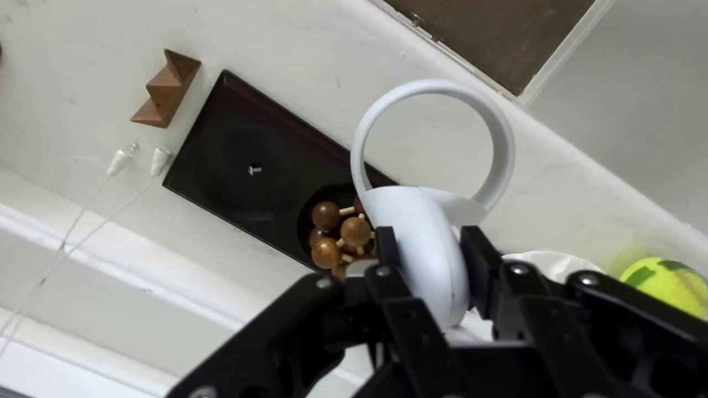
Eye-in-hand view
The real-world distance between the dark tray at (x=248, y=161) and the point at (x=336, y=257) is approximately 10.7 cm.
From the look of it, the point at (x=117, y=163) is 33.6 cm from the camera.
The dark tray at (x=248, y=161) is at a depth of 32.7 cm.
The depth at the point at (x=607, y=65) is 108.8 cm.
Depth-wise, of the point at (x=336, y=257) and the point at (x=619, y=61), the nearer is the point at (x=336, y=257).
Between the point at (x=599, y=201) and the point at (x=578, y=116), the one closer to the camera is the point at (x=599, y=201).
From where the picture was taken, the point at (x=651, y=31) is about 101.5 cm away.
